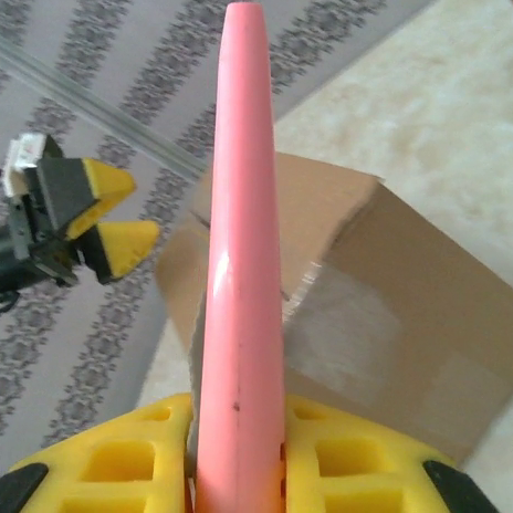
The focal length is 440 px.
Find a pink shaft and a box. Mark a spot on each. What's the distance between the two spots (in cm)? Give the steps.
Pink shaft: at (242, 410), depth ≈ 6.5 cm
Box: at (409, 338), depth ≈ 21.5 cm
Gap across the image ≈ 9.1 cm
Depth gap = 21.5 - 6.5 = 15.0 cm
Total distance = √(gap across the image² + depth gap²) = √(9.1² + 15.0²) = 17.5 cm
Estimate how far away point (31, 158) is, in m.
0.354
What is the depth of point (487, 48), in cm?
40.7
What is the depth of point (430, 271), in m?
0.208
